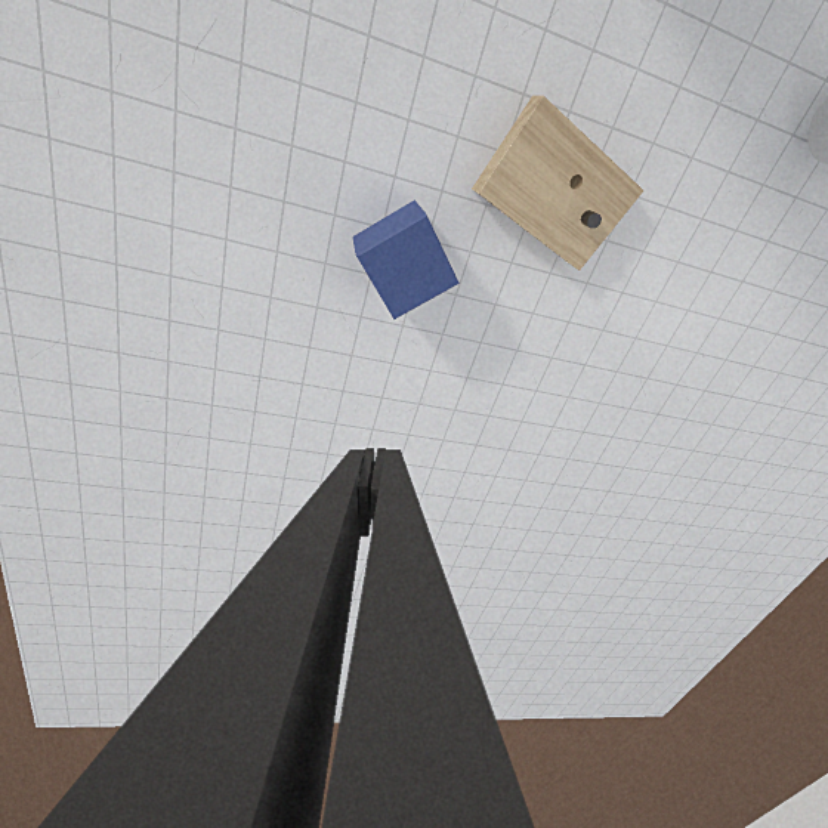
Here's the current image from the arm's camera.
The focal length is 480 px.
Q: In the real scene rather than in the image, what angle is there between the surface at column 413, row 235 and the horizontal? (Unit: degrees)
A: 1°.
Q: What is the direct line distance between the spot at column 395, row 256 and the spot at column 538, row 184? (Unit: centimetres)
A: 12.5 centimeters.
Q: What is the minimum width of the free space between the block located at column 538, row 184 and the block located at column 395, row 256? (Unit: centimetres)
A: 4.3 centimeters.
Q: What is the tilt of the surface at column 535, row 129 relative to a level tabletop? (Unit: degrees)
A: 0°.
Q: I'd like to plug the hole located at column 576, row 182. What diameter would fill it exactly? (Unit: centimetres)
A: 1.0 centimeters.
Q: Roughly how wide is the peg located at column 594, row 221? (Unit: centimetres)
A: 1.1 centimeters.
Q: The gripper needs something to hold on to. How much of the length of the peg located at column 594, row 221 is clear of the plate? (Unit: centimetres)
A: 1.2 centimeters.
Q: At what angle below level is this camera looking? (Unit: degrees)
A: 56°.
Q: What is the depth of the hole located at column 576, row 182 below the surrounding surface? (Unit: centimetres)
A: 1.3 centimeters.
